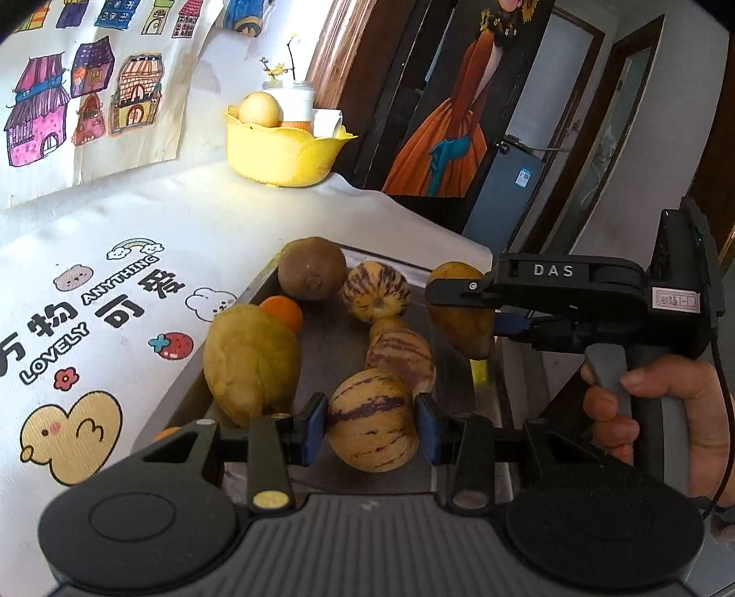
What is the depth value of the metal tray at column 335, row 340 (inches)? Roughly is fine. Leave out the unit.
10
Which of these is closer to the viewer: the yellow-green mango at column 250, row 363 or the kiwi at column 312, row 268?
yellow-green mango
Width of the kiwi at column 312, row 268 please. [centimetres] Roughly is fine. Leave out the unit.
5
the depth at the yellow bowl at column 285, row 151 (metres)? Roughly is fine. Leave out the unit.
0.41
